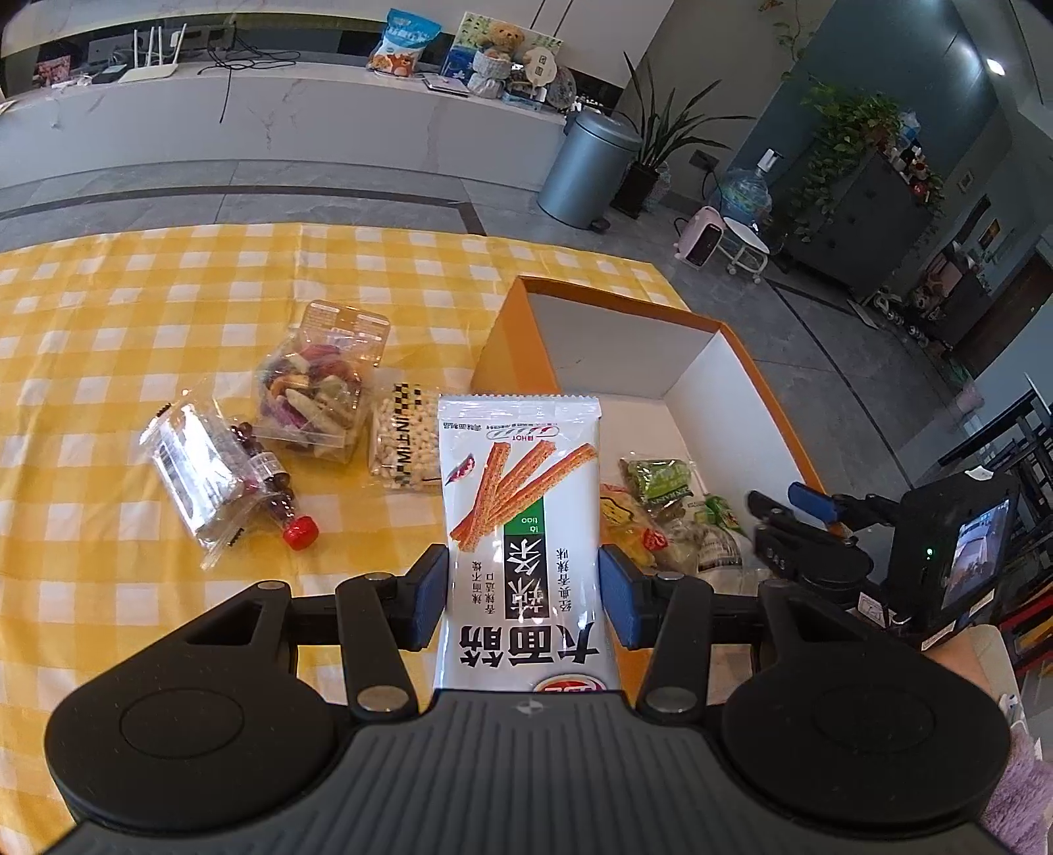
open gripper how much for the green packet seen at (656, 482)?
52 mm.
Tell me the distance from the viewpoint to the box seen at (674, 381).
479 mm.
Could you work out the distance between the box seen at (674, 381) and the green packet seen at (656, 482)?
138 mm.
